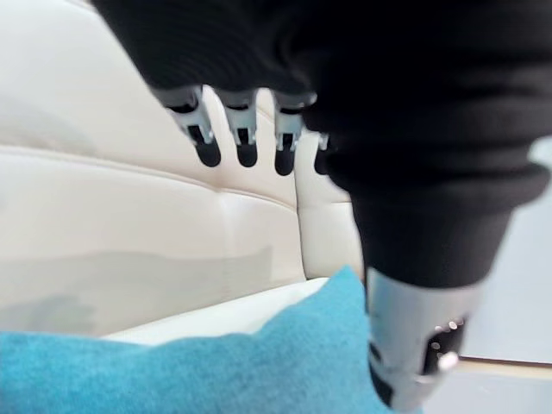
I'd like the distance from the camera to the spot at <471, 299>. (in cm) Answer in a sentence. From the lens, the spot at <471, 299> is about 6.5 cm away.
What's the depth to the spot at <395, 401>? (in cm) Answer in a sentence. The spot at <395, 401> appears at a camera distance of 8.5 cm.
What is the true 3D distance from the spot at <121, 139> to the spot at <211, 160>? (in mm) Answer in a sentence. Between the spot at <121, 139> and the spot at <211, 160>, the distance is 181 mm.
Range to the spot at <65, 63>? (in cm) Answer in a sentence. The spot at <65, 63> is at a depth of 26.6 cm.
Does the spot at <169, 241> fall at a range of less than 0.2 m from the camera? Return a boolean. false
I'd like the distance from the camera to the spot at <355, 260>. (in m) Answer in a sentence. In this image, the depth of the spot at <355, 260> is roughly 0.592 m.
